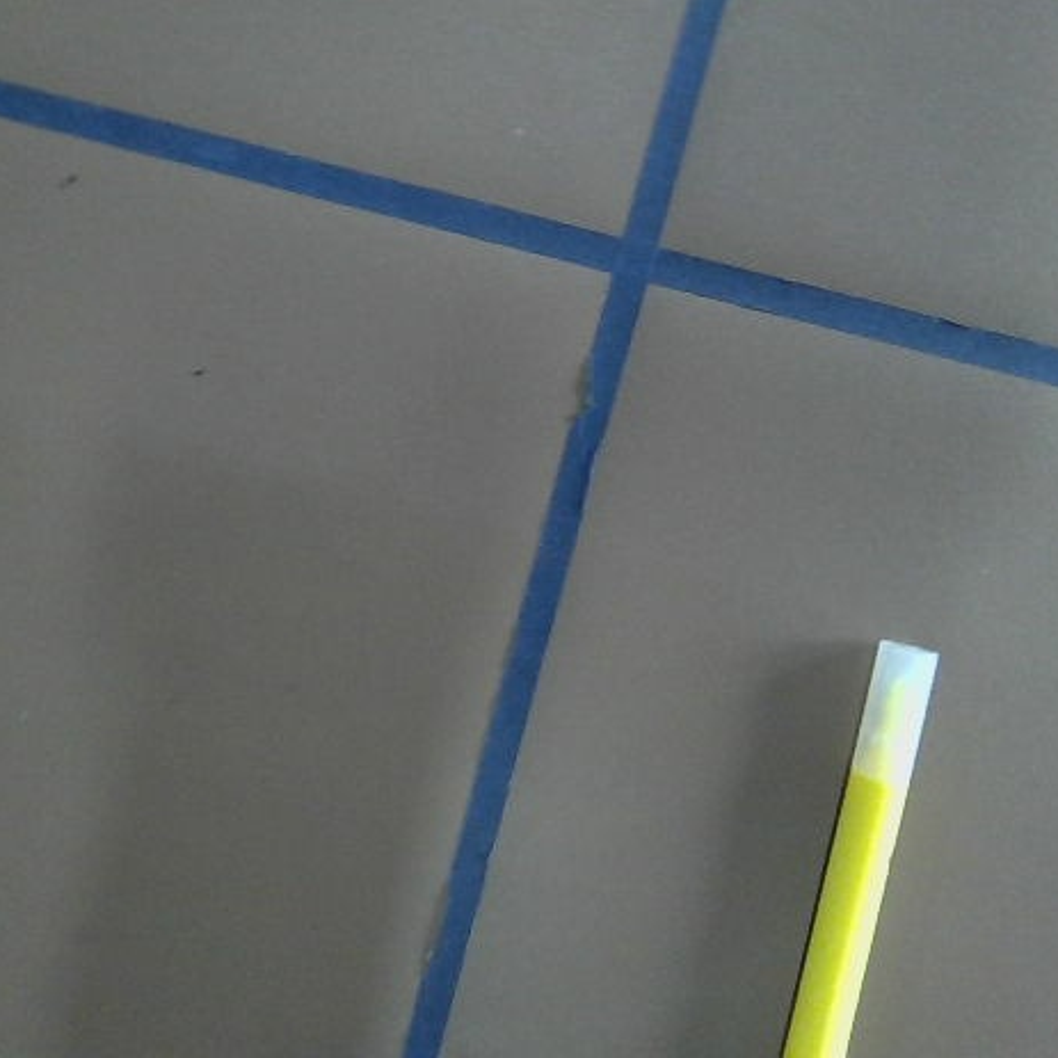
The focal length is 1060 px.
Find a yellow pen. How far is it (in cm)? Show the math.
Location: (892, 725)
Endpoints: (832, 847), (890, 861)
Span in pixels = √((890 - 832)² + (861 - 847)²) = 60 px
Actual span ≈ 1.5 cm
Distance = focal length · actual span / span in pixels = 1060 · 1.5 / 60 = 26.5 cm
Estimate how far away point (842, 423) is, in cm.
29.1
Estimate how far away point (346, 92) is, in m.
0.29
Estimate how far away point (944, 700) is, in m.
0.29
